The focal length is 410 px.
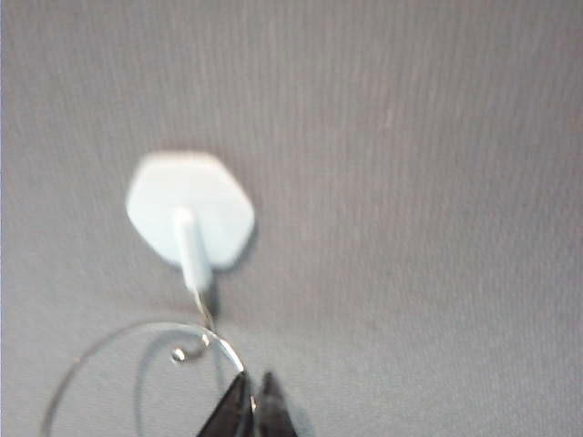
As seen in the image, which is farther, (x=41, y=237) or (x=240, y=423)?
(x=41, y=237)

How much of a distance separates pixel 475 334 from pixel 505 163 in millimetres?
44

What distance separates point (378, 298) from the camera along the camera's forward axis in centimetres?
10.3

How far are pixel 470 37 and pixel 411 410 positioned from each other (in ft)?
0.317

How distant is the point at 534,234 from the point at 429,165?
28 mm

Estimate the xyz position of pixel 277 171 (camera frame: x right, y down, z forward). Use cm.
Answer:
(-0.4, -1.0, 9.3)

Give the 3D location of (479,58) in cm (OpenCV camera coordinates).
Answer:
(3.4, -2.9, 7.7)

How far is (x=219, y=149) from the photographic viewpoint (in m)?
0.093

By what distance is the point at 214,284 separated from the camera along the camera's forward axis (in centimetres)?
11.0

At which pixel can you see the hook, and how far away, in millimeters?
[189, 218], 101 millimeters

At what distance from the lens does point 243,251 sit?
10.3 centimetres

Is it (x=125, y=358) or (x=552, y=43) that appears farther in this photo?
(x=125, y=358)

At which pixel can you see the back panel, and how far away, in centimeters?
[410, 181], 8.9 centimeters

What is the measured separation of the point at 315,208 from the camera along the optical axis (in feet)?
0.312

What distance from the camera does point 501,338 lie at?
10.2cm

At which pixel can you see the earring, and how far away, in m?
[137,360], 0.127 m

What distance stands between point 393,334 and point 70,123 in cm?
9.3

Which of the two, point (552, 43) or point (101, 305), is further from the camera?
point (101, 305)

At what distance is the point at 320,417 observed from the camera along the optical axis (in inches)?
4.92

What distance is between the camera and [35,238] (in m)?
0.112
